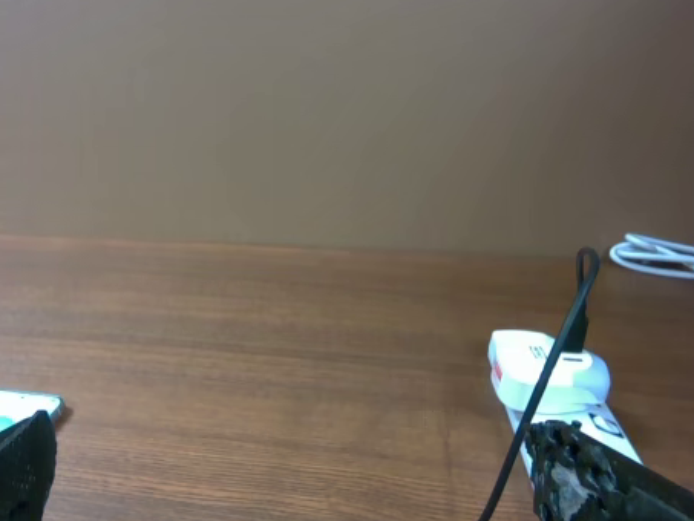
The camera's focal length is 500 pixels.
Quick one: depth of the surface at (248,501)? In cm, please. Just the number. Answer: 29.4
What's the depth of the surface at (665,71) in this frame? In cm, please. Just the number. Answer: 56.3
What's nearer the camera in this picture, the surface at (552,115) or the surface at (374,465)? Answer: surface at (374,465)
The surface at (449,103) — depth? In cm, please. Just the number. Answer: 57.6
Is it the case that the surface at (419,480) lies farther from the camera than the surface at (691,232)? Answer: no
what is distance between the surface at (419,480) and the surface at (248,501)
In cm, please. Just the number. Answer: 10.7
